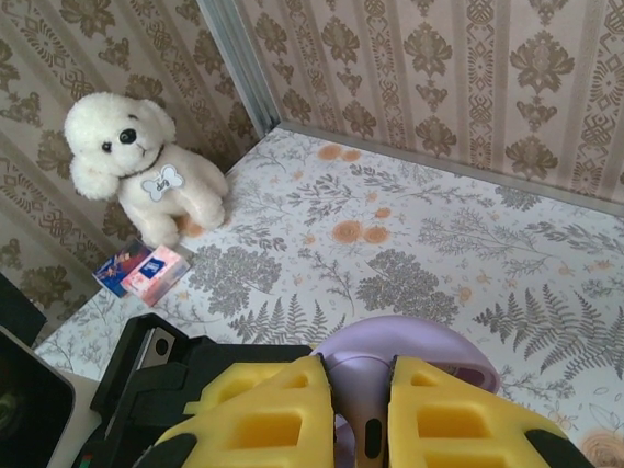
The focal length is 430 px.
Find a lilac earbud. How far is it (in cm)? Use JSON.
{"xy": [359, 352], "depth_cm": 9.3}
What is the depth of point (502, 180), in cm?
60.2
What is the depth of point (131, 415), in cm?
12.2
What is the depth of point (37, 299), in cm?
61.0
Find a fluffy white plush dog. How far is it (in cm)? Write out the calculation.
Pixel: (121, 137)
Endpoints: (77, 103), (180, 215)
Apparent size = √((180 - 77)² + (215 - 103)²) = 152 px
True size ≈ 19.7 cm
Distance = focal length · true size / apparent size = 430 · 19.7 / 152 = 55.7 cm
